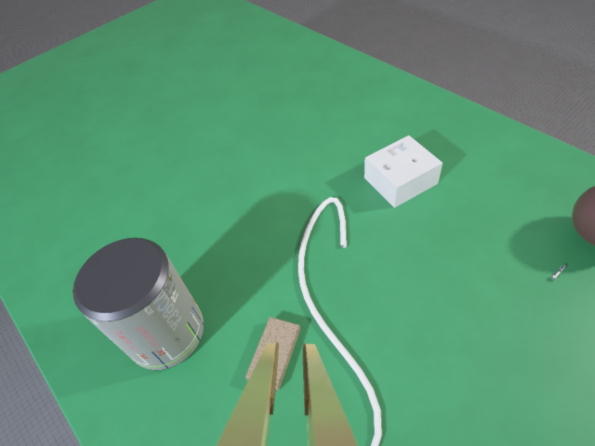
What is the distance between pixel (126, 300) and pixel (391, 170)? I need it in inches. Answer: 11.8
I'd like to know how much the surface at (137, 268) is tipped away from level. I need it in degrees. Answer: 0
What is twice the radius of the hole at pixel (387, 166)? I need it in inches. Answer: 0.4
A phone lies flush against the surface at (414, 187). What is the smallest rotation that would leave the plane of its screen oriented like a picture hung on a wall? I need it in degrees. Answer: 0
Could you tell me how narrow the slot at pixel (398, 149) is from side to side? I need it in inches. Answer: 0.5
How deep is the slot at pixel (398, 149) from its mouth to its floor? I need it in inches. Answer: 0.2
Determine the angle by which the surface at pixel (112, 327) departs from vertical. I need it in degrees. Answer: 0
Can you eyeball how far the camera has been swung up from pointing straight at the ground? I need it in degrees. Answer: 38
